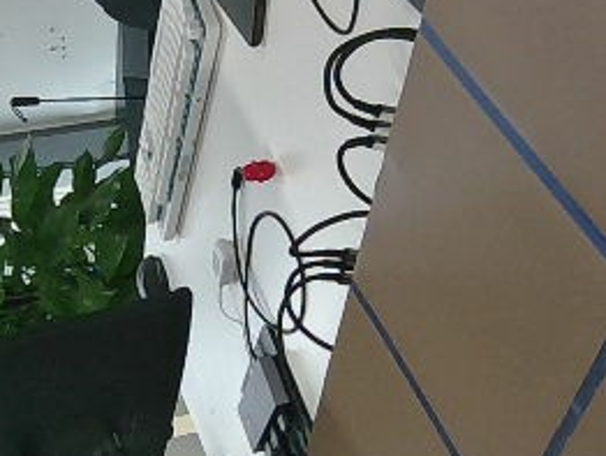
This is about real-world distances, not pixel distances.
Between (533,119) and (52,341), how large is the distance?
22.19 inches

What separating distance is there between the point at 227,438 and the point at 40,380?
1.550 ft

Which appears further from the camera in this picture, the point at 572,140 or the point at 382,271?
the point at 382,271

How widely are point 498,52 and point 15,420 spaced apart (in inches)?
26.36

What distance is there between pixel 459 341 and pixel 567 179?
175mm

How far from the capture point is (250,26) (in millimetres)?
1112

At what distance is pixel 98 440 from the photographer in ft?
3.80

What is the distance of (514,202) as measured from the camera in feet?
2.05

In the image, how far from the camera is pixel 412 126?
28.34 inches

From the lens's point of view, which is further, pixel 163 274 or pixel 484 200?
pixel 163 274

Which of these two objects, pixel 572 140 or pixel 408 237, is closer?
pixel 572 140

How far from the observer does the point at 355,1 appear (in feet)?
2.99

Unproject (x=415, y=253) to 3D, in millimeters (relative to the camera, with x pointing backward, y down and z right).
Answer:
(-748, 18, 78)

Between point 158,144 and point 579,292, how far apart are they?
0.94 metres

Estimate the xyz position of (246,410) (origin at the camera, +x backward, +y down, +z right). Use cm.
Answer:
(-130.4, 22.4, -7.0)

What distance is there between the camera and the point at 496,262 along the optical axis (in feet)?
2.15

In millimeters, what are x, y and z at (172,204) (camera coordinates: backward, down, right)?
(-1475, -32, -181)

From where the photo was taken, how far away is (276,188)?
1151 millimetres

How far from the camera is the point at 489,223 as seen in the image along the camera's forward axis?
657 millimetres

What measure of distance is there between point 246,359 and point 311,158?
0.37m

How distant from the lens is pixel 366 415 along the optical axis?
87.5cm

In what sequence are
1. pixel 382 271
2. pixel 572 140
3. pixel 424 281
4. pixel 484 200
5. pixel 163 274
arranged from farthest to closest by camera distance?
pixel 163 274 → pixel 382 271 → pixel 424 281 → pixel 484 200 → pixel 572 140

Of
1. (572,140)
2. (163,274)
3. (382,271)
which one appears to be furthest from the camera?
(163,274)
